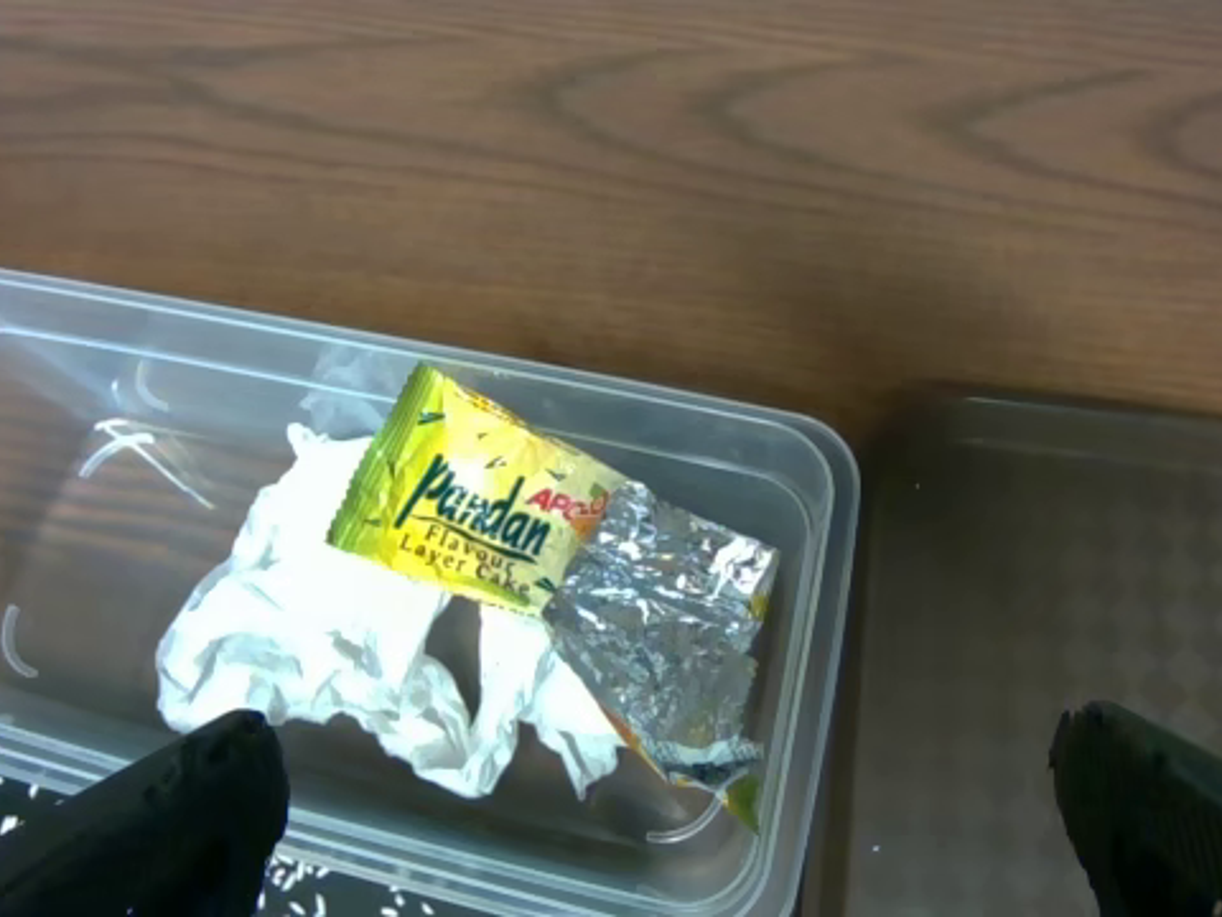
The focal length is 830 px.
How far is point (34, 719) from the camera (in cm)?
30.2
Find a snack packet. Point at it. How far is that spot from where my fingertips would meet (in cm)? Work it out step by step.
Where the fingertips would meet: pixel (655, 752), depth: about 9.5 cm
Snack packet: pixel (467, 497), depth: about 24.1 cm
Ahead = object depth - fingertip depth = 24.1 - 9.5 = 14.6 cm
Right of the fingertips: about -5.6 cm
Down from the fingertips: about -2.2 cm
Total distance = sqrt(ahead^2 + right^2 + down^2) = sqrt(14.6^2 + (-5.6)^2 + (-2.2)^2) = 15.8 cm
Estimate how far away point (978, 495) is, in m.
0.310
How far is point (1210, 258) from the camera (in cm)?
34.6
